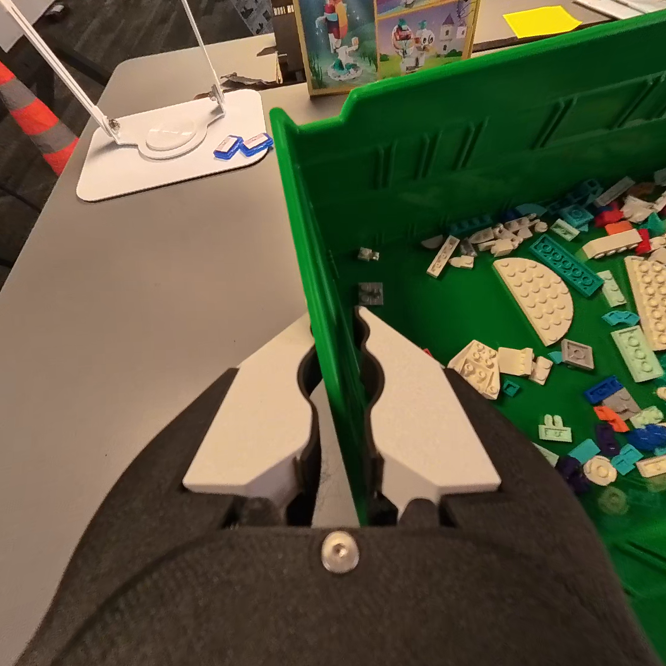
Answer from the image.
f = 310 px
Ranking point (357, 203) and point (375, 389) by depth, the farther comes out as point (357, 203).
The estimated distance from point (377, 210) to point (375, 389) is 13.0 cm.
Point (377, 210) lies at roughly 19.2 cm from the camera.
From the camera's viewpoint, the closer of point (6, 142) and point (190, 185) is point (190, 185).
